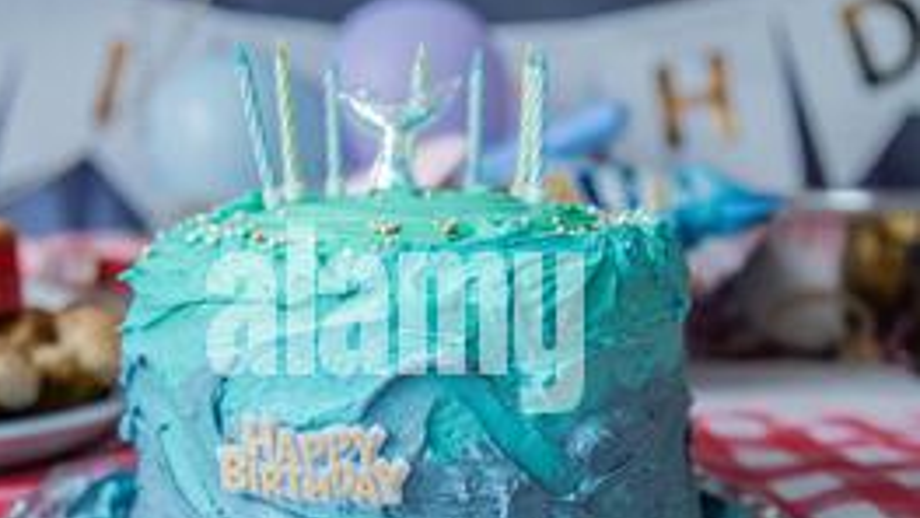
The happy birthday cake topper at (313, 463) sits 37 in from the camera.
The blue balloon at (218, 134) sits 76 in from the camera.
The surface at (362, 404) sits 37 in from the camera.
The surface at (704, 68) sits 86 in from the camera.
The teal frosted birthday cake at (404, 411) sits 37 in from the camera.
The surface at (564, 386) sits 37 in from the camera.
